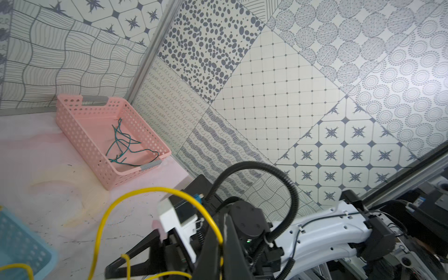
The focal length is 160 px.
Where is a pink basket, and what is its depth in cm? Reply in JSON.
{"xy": [89, 138], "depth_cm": 40.3}
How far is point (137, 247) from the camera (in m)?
0.247
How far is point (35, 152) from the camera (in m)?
0.381
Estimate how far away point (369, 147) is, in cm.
54.4
